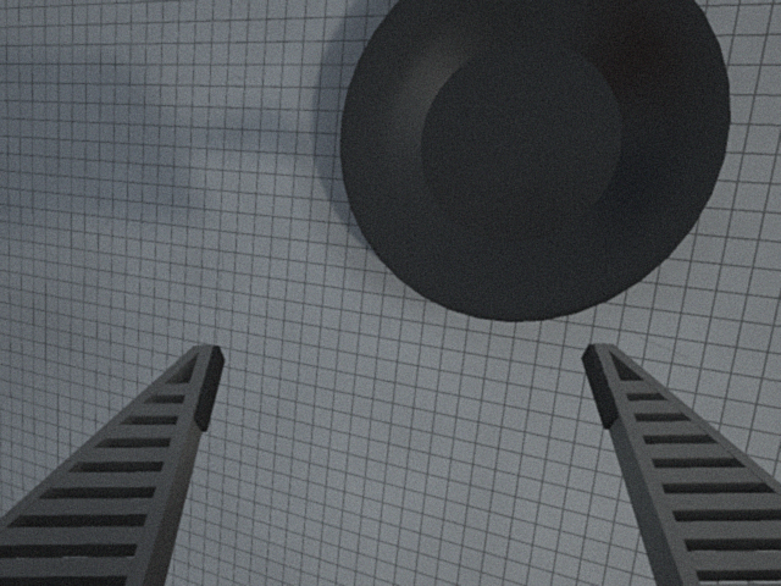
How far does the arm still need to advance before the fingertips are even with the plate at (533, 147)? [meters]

0.126 m

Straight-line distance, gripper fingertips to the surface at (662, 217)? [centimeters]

13.7 cm

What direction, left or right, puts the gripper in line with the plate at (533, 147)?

right

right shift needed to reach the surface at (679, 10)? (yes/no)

yes

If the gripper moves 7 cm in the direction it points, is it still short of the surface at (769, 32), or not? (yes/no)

yes

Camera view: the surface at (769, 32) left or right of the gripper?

right

